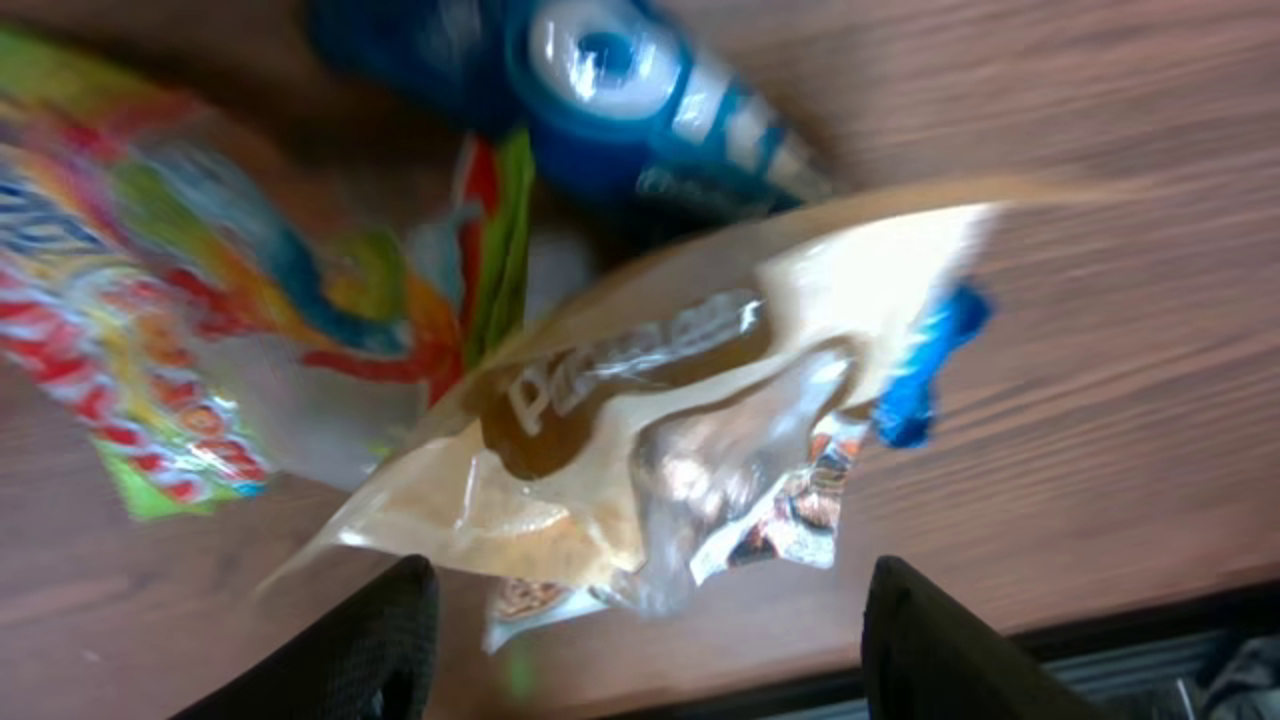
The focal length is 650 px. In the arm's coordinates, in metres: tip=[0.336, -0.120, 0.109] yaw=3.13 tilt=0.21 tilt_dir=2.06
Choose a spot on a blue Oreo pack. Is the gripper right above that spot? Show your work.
Blue Oreo pack: at (665, 143)
Where the gripper would land: (615, 388)
Error right in the picture ≈ 0.013 m
Error up in the picture ≈ 0.041 m
Picture right, in the arm's axes = (cos(yaw), sin(yaw)) = (cos(3.13), sin(3.13)) = (-1.000, 0.012)
Picture up, in the arm's axes = (-sin(yaw), cos(yaw)) = (-0.012, -1.000)
Move = error right × picture right + error up × picture up = 0.013 × (-1.000, 0.012) + 0.041 × (-0.012, -1.000) = (-0.013, -0.041) m
Target = tip + move = (0.336, -0.120) + (-0.013, -0.041) = (0.323, -0.161) m
Length of the move = √((-0.013)² + (-0.041)²) = 0.043 m
Lined up (within 0.02 m)? 0.043 ≥ 0.02, so no
